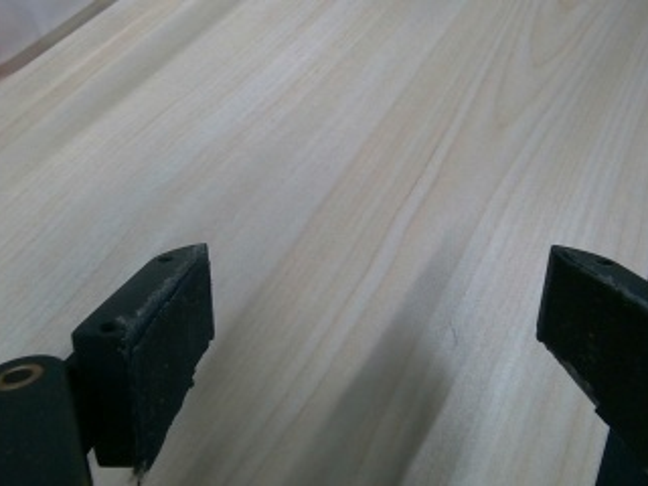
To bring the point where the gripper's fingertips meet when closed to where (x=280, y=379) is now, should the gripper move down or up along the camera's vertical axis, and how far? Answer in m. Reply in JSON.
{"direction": "down", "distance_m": 0.029}

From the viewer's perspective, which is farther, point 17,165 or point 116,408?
point 17,165

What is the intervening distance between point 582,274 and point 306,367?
7.2 centimetres

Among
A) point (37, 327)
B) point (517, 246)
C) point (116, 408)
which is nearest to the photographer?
point (116, 408)

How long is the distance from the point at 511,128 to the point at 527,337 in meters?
0.078

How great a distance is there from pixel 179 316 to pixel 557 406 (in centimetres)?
11.2

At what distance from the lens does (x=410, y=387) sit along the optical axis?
122mm

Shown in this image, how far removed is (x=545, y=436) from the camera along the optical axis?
0.122 m

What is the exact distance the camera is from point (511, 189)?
15.2cm

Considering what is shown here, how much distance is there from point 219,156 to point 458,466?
0.371 ft

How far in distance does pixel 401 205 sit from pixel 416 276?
24 millimetres

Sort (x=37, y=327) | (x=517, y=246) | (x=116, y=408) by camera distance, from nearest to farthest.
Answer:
(x=116, y=408) < (x=37, y=327) < (x=517, y=246)

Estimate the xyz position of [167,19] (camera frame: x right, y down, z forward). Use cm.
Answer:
(-5.5, -7.9, 15.5)

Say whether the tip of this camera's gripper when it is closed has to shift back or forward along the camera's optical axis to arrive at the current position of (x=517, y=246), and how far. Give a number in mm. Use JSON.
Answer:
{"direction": "forward", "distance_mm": 31}

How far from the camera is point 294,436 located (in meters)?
0.113

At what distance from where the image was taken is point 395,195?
144 millimetres

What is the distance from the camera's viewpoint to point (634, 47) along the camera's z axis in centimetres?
19.2

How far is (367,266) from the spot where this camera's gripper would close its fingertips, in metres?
0.020

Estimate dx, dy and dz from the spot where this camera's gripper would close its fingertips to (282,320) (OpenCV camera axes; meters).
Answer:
(-0.025, 0.014, 0.010)

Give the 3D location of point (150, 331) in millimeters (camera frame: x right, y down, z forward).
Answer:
(-26, 13, 67)

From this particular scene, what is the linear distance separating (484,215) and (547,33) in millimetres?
100

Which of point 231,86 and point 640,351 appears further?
point 231,86

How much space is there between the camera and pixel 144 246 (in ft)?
0.410

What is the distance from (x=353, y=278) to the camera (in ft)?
0.430

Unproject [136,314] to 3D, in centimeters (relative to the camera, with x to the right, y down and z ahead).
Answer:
(-2.8, 1.1, 6.6)

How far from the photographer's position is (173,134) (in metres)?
0.139
